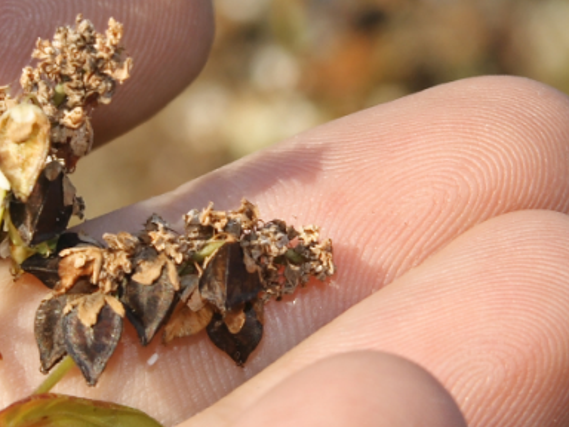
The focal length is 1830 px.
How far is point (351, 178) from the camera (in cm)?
15.9
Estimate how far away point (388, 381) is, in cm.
12.1
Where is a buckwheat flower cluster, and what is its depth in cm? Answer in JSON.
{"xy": [30, 212], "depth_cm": 14.2}
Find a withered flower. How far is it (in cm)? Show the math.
Location: (174, 285)
Opposite edges: (37, 315), (331, 249)
Apparent size = sqrt((331 - 37)^2 + (315 - 249)^2) = 301 px
True size: about 2.4 cm
Distance = focal length * true size / apparent size = 1830 * 2.4 / 301 = 14.6 cm
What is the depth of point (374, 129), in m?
0.163
